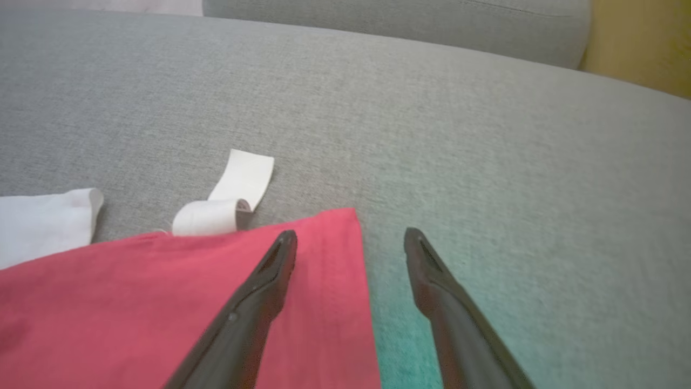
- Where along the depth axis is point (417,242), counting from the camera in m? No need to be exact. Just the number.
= 0.10
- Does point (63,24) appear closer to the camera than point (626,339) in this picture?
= No.
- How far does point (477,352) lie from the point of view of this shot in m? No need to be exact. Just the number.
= 0.06
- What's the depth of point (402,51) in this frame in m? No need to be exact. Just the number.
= 0.22
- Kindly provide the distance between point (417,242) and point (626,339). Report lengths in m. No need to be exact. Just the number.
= 0.12
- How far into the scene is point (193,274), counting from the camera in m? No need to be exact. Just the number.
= 0.11
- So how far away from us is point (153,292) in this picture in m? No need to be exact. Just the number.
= 0.11
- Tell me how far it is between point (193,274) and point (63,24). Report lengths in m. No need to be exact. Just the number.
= 0.31
